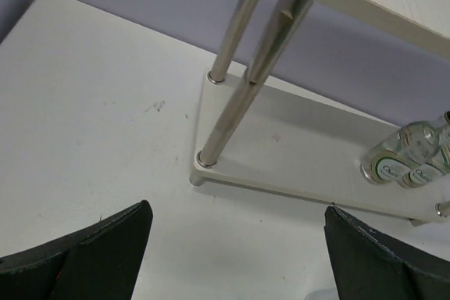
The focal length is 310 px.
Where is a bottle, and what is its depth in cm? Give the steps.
Location: (408, 148)
Edges: (400, 129), (423, 163)
Apparent size = sqrt((423 - 400)^2 + (163 - 129)^2) = 41 px
Real size: about 6.2 cm
Distance from the camera = focal length * real size / apparent size = 310 * 6.2 / 41 = 46.9 cm
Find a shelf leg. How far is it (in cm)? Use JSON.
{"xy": [291, 9], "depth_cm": 22.7}
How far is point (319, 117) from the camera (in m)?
0.56
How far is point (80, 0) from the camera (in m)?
0.55
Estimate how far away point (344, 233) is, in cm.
11.9
